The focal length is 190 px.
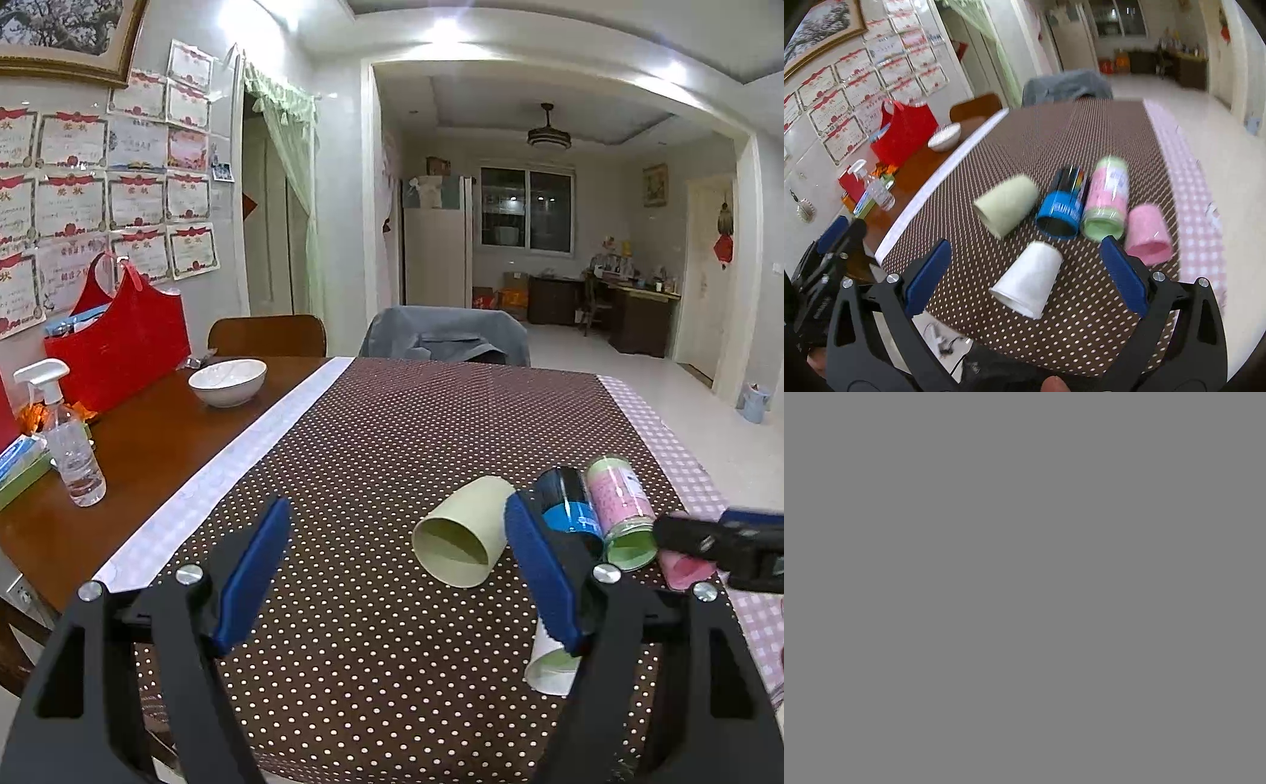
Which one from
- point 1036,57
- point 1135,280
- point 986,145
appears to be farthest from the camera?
point 1036,57

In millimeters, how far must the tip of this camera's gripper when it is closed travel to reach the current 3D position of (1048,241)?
175

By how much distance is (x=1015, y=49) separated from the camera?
1.891 metres

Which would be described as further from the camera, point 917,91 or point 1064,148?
point 917,91

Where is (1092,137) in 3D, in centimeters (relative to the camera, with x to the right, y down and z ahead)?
(18.0, -13.2, 46.9)

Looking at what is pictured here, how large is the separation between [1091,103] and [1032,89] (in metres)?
0.461

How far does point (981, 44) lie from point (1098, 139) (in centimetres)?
231.9

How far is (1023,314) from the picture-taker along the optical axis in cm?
21.2

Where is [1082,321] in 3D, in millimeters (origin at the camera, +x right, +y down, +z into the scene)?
(71, 170, 182)

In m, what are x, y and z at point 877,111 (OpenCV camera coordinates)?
(-0.917, -0.463, 0.804)

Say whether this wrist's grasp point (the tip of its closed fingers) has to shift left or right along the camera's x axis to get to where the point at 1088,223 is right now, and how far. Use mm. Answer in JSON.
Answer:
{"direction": "right", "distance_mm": 89}

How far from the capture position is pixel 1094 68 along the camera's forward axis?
296.5cm

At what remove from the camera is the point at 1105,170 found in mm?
274

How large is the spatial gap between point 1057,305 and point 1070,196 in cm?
15.6

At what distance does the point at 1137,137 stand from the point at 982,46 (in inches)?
93.23

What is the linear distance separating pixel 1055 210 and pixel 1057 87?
35.21 inches

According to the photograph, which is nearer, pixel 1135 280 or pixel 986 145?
pixel 1135 280

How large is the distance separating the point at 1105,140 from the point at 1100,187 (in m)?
0.245

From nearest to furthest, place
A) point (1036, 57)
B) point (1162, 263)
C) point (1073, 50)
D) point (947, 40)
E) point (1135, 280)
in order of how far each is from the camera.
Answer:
point (1135, 280) < point (1162, 263) < point (947, 40) < point (1036, 57) < point (1073, 50)

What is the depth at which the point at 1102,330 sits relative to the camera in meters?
0.163

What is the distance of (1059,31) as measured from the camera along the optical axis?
2.632m

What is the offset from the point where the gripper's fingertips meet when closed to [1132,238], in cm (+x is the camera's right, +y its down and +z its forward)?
(13.4, 3.0, 7.3)

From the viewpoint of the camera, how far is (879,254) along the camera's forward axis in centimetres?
37.9

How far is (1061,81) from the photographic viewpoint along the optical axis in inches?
35.54

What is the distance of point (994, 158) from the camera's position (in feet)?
1.779

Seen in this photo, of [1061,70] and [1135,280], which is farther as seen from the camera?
[1061,70]

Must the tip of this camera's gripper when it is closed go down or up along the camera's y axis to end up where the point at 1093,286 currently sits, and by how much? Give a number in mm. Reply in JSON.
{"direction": "down", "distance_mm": 98}
